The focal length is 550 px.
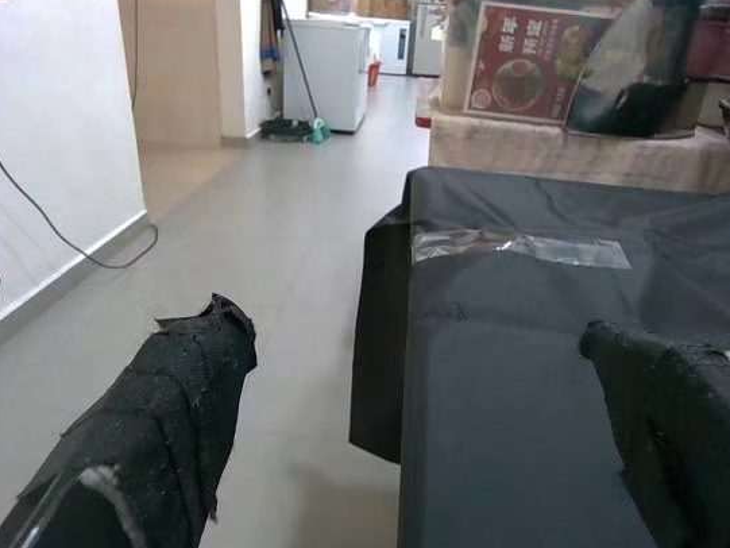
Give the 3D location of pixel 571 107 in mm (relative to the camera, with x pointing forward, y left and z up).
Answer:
(934, -362, 292)

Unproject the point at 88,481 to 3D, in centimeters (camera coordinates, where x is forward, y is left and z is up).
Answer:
(5.9, 2.9, -2.2)

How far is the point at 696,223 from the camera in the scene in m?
0.531

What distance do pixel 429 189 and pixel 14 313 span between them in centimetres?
132.1

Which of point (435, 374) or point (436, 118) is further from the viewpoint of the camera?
point (436, 118)

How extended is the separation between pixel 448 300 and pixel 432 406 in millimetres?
107

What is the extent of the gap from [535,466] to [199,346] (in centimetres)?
19.3

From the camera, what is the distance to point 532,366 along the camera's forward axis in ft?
0.981

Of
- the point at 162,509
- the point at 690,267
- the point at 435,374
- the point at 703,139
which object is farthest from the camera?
the point at 703,139

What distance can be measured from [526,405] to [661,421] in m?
0.201

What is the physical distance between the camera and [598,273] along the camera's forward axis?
413mm

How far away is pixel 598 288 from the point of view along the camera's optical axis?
1.277 feet

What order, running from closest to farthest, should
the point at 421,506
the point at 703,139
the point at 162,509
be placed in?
the point at 162,509, the point at 421,506, the point at 703,139

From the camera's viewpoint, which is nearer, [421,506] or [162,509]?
[162,509]

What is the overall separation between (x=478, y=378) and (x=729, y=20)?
1.020 m

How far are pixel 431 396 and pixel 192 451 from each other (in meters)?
0.211

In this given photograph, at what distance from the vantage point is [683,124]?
98.4cm

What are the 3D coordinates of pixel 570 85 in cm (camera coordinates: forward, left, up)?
(93.9, -36.2, 33.2)

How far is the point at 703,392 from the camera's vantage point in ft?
0.222

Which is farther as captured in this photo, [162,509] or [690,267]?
[690,267]

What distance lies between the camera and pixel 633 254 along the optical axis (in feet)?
1.483

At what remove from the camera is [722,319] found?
36.3 cm

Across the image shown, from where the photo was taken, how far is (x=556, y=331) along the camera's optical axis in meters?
0.332
